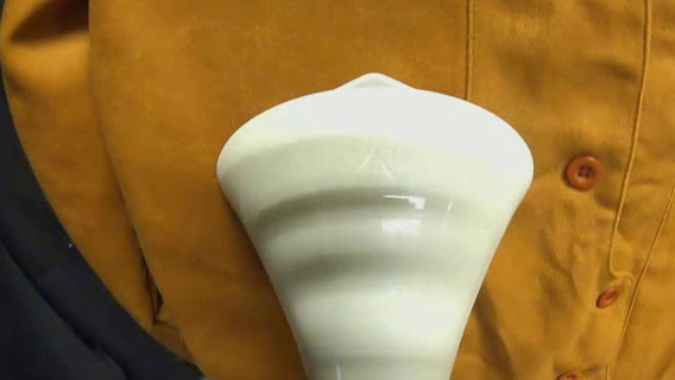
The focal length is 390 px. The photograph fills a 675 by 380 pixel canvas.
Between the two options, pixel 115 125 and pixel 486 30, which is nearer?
pixel 486 30

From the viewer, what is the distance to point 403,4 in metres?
0.097

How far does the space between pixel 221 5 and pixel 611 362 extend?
0.246 m

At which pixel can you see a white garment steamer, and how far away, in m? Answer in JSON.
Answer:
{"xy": [373, 274], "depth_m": 0.101}

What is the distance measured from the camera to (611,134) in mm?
105

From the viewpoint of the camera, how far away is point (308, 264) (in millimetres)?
106

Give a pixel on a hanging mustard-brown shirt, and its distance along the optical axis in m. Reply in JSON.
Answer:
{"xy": [326, 0], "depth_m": 0.099}

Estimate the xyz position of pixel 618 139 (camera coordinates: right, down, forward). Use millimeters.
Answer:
(92, -24, 105)

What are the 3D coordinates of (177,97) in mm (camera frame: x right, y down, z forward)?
(-52, -36, 116)

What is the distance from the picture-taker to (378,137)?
10.1cm

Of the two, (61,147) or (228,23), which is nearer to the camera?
(228,23)

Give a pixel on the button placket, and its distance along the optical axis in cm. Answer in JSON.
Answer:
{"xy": [585, 168], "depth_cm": 11.1}

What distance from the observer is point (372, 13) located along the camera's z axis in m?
0.099

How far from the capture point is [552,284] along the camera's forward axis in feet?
0.422

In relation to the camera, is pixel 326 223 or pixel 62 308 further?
pixel 62 308

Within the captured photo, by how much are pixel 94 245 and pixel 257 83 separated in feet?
0.368

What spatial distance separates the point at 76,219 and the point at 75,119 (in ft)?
0.163

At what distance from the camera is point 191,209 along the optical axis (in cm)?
13.0

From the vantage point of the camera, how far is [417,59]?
0.104m

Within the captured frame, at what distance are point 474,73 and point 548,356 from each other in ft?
0.467
